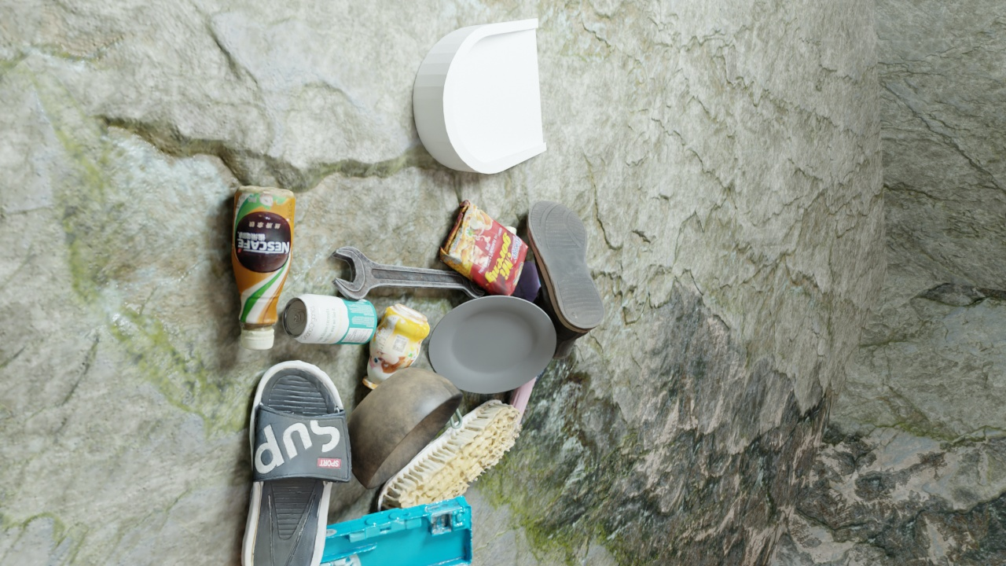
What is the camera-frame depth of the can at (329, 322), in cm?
82.5
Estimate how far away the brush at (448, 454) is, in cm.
103.5
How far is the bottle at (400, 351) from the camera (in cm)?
90.4
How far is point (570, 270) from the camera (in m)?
1.026
